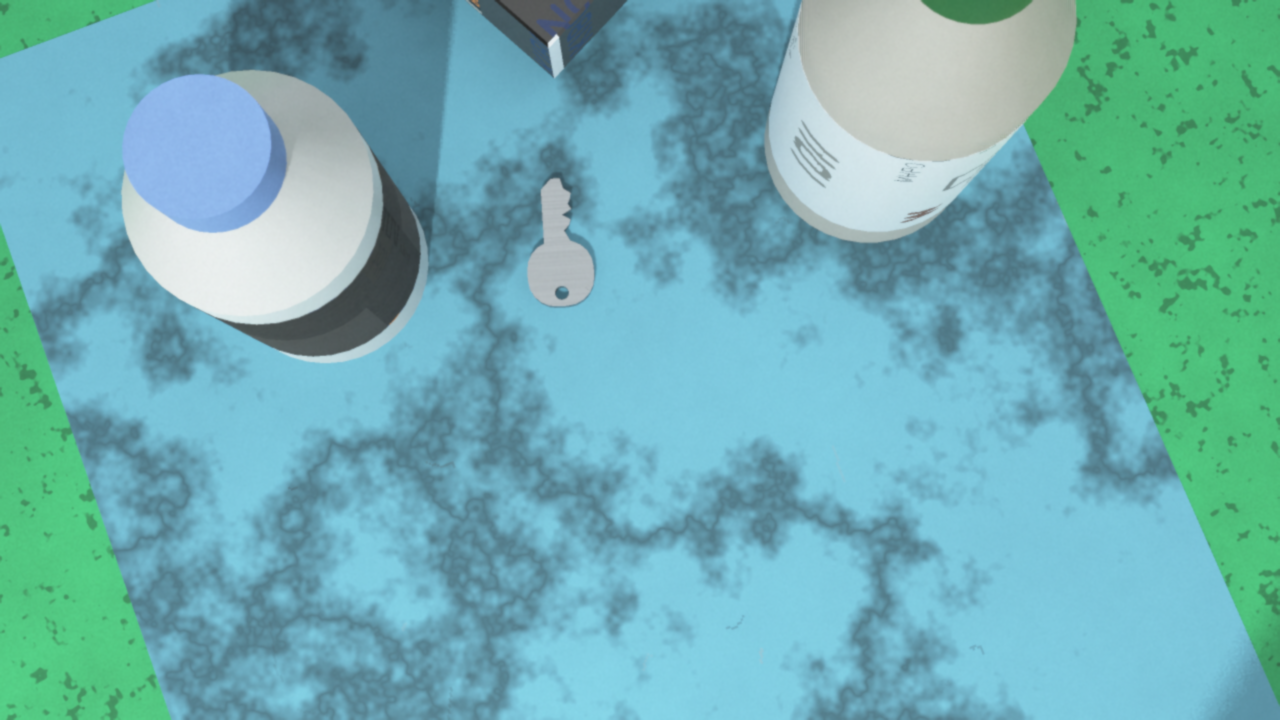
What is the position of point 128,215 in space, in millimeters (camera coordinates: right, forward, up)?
(-115, 322, 32)

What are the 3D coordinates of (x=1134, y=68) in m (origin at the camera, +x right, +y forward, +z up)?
(0.145, 0.419, 0.085)

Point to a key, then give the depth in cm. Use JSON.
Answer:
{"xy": [559, 255], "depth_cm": 40.8}

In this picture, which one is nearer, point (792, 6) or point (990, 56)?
point (990, 56)

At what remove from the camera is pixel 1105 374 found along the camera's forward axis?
1.336 feet

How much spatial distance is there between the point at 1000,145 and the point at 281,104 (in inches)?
6.44

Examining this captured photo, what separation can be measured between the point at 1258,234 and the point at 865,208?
0.413 ft

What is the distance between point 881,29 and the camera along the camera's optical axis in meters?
0.29

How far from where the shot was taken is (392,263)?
361 mm

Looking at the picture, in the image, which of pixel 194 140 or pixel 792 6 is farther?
pixel 792 6

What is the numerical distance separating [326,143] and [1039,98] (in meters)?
0.16

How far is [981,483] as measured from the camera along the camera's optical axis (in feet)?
1.32

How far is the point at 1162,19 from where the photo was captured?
42.1 cm

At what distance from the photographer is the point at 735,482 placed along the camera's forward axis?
0.40 m

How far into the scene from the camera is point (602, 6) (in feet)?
1.33

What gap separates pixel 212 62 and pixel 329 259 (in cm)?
13.0

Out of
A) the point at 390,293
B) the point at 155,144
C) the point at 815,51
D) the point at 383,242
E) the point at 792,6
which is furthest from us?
the point at 792,6

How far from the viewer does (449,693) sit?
1.299 feet
